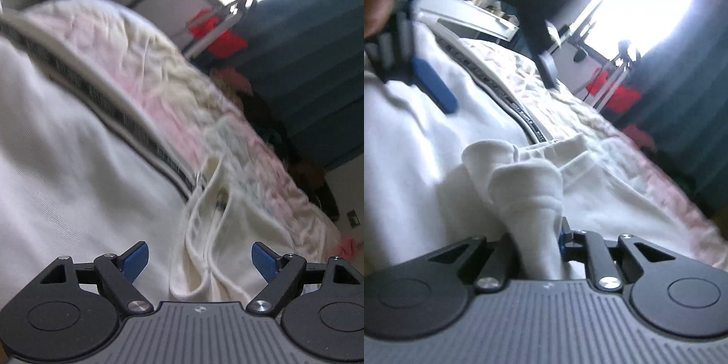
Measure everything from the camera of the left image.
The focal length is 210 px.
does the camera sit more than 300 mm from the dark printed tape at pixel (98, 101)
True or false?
False
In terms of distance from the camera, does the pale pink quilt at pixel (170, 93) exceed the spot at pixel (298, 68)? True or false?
False
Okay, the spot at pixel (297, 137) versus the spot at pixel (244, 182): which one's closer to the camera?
The spot at pixel (244, 182)
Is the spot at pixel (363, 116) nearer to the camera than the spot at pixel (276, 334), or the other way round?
The spot at pixel (276, 334)
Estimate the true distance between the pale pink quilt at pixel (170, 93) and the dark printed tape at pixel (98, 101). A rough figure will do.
238 mm
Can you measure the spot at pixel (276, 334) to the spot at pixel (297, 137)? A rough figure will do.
1993 mm
